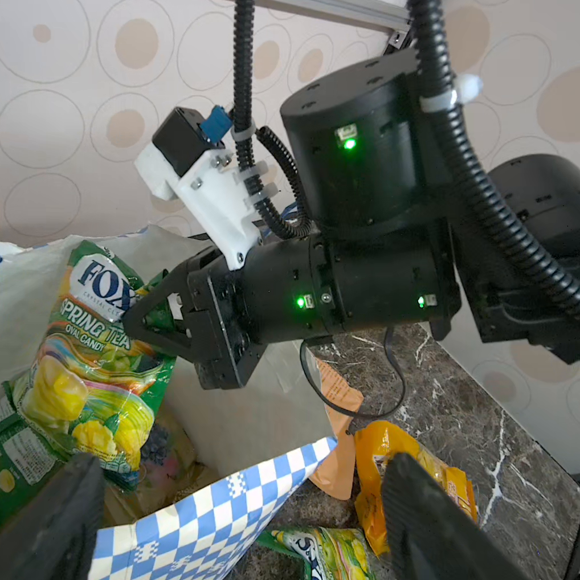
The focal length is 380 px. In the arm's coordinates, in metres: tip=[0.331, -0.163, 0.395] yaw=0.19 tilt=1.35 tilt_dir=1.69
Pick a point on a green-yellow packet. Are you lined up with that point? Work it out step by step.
Green-yellow packet: at (90, 375)
Where the gripper would land if lowered vertically: below the image
Gap right in the image ≈ -0.059 m
Gap up in the image ≈ 0.110 m
Image right, in the arm's axes = (cos(yaw), sin(yaw)) = (cos(0.19), sin(0.19)) = (0.982, 0.189)
Image up, in the arm's axes = (-sin(yaw), cos(yaw)) = (-0.189, 0.982)
Move = gap right · image right + gap up · image up = -0.059 · (0.982, 0.189) + 0.110 · (-0.189, 0.982) = (-0.079, 0.097) m
New position = tip + move = (0.331, -0.163) + (-0.079, 0.097) = (0.252, -0.066) m
Length of the move = √((-0.079)² + 0.097²) = 0.125 m
Lined up (within 0.02 m)? 0.125 ≥ 0.02, so no
